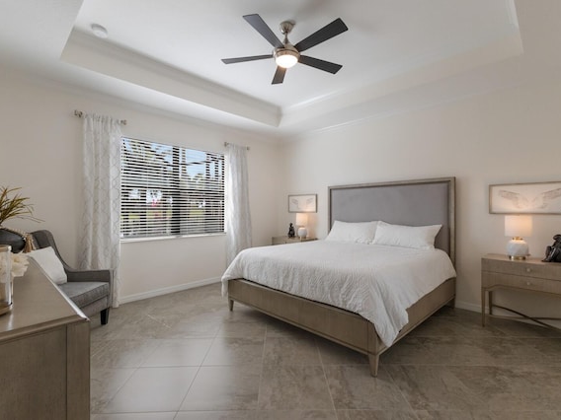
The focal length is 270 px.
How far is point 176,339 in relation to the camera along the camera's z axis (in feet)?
8.51

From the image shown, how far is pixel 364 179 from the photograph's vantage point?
168 inches

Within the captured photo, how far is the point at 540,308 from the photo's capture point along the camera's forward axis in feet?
9.21

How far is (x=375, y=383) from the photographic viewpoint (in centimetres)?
193

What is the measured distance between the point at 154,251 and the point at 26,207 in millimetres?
1499

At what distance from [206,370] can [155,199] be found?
265cm

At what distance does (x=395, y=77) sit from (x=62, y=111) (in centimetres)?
401

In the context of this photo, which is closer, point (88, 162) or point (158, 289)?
point (88, 162)

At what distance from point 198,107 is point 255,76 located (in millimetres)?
938

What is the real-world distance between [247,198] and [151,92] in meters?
2.26

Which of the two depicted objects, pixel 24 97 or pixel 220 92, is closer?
pixel 24 97

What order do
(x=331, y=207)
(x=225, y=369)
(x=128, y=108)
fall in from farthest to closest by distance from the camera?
(x=331, y=207) > (x=128, y=108) > (x=225, y=369)

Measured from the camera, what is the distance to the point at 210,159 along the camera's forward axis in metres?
4.60

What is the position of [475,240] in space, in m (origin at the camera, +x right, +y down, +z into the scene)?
(2.40, 0.37, 3.25)

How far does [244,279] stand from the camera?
3.14 m

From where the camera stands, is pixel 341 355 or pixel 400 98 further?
pixel 400 98

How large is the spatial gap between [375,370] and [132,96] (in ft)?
13.0

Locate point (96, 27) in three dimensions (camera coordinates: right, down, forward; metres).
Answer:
(-1.71, -1.70, 2.49)

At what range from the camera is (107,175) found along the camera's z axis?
3363mm

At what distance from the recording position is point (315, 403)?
1.74 metres

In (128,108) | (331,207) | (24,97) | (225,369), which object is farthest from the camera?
(331,207)

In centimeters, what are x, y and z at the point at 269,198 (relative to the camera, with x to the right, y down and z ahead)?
(-23, -23, 547)

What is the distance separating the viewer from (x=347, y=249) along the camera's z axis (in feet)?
10.6
